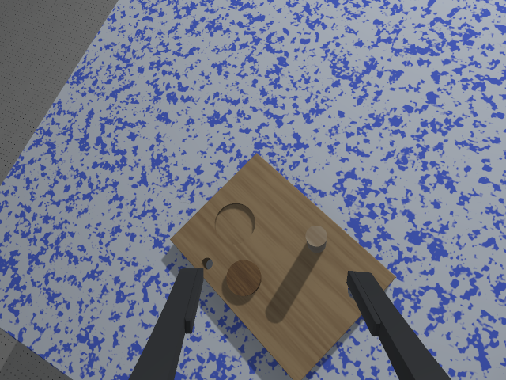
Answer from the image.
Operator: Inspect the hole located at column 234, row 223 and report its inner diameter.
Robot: 39 millimeters
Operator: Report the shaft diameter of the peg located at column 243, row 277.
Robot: 31 millimeters
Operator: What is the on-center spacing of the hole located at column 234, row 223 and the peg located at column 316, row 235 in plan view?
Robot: 78 millimeters
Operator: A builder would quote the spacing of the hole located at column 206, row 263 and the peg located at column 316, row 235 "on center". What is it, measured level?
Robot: 102 millimeters
